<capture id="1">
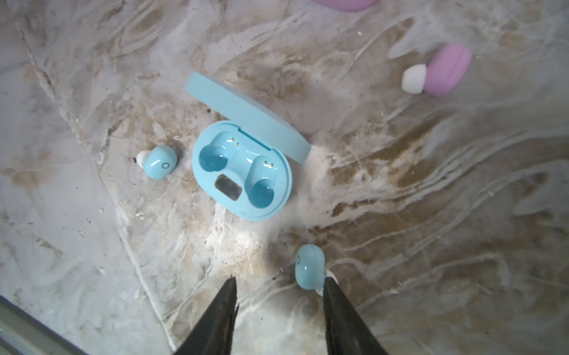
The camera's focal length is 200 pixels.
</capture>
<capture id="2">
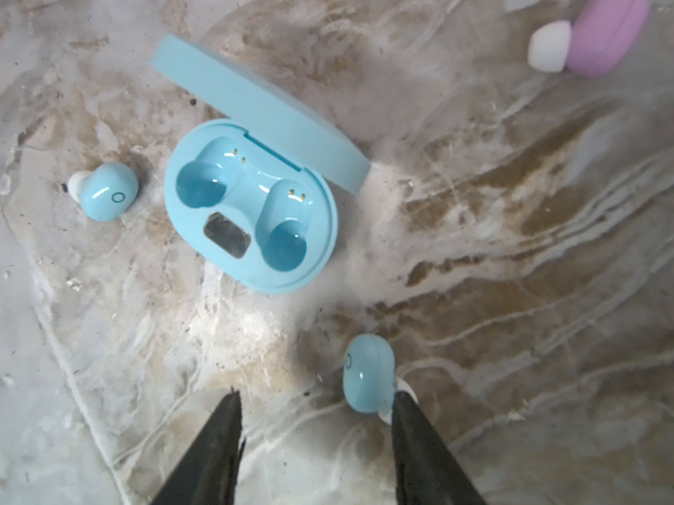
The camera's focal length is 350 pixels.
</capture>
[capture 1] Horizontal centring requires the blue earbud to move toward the right.
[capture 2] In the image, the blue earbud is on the left.
